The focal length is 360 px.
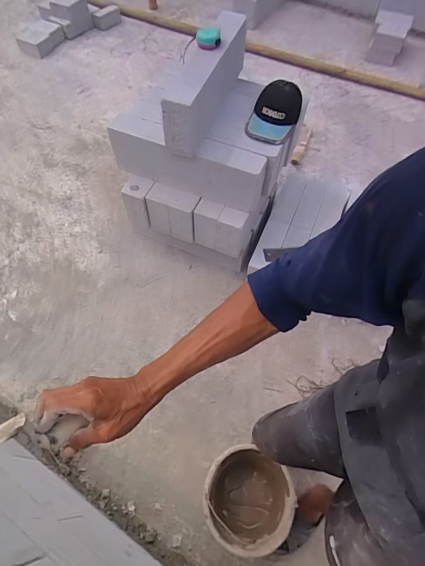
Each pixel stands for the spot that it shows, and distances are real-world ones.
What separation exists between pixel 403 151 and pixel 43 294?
2.398 m

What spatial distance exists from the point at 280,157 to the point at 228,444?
1.121m

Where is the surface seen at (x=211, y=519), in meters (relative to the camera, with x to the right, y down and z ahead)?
(-0.002, 0.712, 1.086)

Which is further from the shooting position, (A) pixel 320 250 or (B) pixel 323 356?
(B) pixel 323 356

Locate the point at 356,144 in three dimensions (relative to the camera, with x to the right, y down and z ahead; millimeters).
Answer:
(945, -906, 2363)

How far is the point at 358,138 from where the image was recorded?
7.844 ft

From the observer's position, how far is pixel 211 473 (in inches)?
44.70

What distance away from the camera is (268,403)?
146.0 cm

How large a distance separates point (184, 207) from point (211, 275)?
40.3cm

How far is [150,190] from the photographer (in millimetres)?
1482

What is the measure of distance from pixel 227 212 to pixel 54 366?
965 mm

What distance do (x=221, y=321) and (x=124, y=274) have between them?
54.42 inches

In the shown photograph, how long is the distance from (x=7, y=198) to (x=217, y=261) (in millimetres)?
1296

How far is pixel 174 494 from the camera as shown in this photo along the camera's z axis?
127.8 cm

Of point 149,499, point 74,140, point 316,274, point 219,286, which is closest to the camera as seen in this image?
point 316,274

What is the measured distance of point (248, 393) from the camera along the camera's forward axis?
146.4 cm

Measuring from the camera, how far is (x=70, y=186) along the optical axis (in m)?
2.108

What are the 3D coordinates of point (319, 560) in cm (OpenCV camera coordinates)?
(35.3, 91.5, 119.0)

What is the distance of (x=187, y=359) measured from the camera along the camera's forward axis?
459 mm

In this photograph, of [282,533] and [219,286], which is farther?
[219,286]

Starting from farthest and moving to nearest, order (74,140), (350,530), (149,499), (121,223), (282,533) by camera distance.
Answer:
(74,140), (121,223), (149,499), (282,533), (350,530)

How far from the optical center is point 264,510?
1250 millimetres

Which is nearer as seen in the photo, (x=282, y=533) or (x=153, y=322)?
(x=282, y=533)
